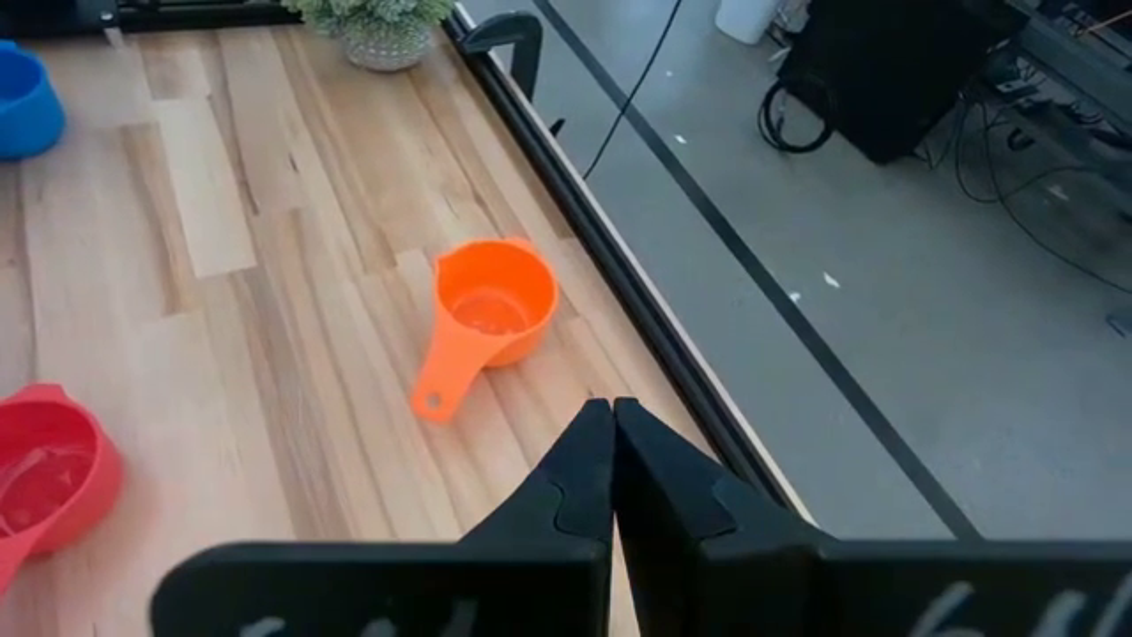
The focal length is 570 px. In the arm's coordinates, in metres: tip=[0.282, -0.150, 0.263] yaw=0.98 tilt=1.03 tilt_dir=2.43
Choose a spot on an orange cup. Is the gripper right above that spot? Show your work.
Orange cup: at (481, 308)
Spot straight below the gripper: below the picture
Gap right in the picture: about -0.020 m
Gap up in the picture: about 0.224 m
Picture right, in the arm's axes = (cos(yaw), sin(yaw)) = (cos(0.98), sin(0.98)) = (0.557, 0.830)
Picture up, in the arm's axes = (-sin(yaw), cos(yaw)) = (-0.830, 0.557)
Move = gap right * picture right + gap up * picture up = -0.020 * (0.557, 0.830) + 0.224 * (-0.830, 0.557) = (-0.197, 0.108) m
New position = tip + move = (0.282, -0.150) + (-0.197, 0.108) = (0.085, -0.042) m
Distance to move = sqrt((-0.197)^2 + 0.108^2) = 0.225 m
Lined up (within 0.02 m)? 0.225 >= 0.02, so no
